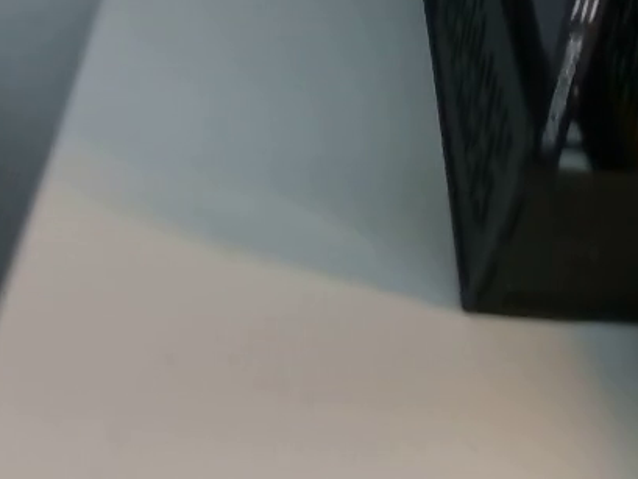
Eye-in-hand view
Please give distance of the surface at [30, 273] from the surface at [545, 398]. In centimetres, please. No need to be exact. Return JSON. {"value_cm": 23}
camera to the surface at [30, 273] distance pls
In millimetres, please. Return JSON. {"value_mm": 416}
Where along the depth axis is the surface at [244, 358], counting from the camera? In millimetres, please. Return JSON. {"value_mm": 396}
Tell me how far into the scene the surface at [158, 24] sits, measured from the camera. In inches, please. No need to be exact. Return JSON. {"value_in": 22}
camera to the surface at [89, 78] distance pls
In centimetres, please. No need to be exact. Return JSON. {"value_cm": 51}
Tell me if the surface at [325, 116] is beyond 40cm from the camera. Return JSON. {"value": true}
